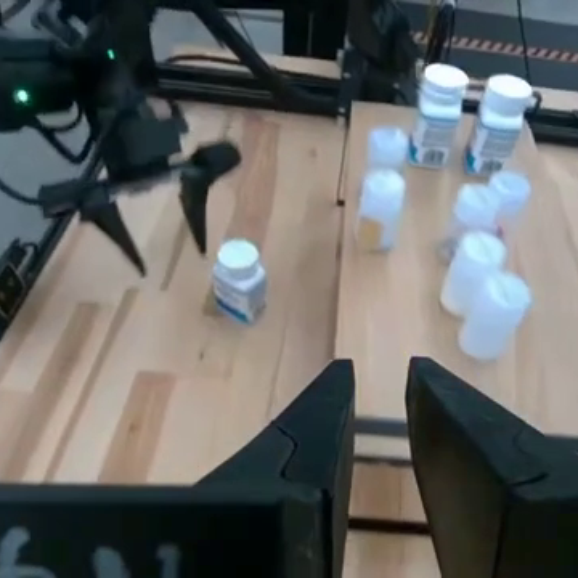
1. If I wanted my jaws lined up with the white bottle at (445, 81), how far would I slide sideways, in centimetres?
That's 8 cm right.
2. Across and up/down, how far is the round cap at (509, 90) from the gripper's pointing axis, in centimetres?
Shift 14 cm right and 6 cm up.
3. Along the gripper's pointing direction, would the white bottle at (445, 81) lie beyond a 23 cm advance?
Yes
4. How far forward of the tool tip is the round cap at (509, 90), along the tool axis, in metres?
Estimated 0.39 m.
